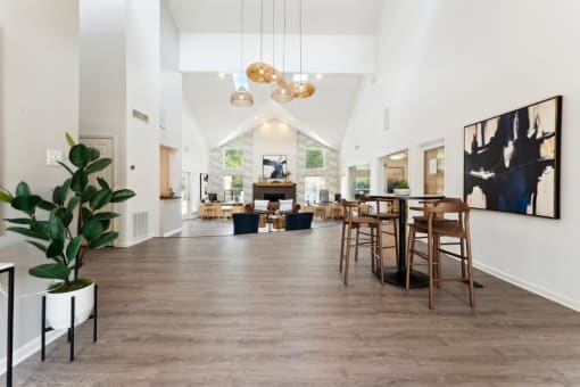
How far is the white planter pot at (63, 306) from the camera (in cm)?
164.5
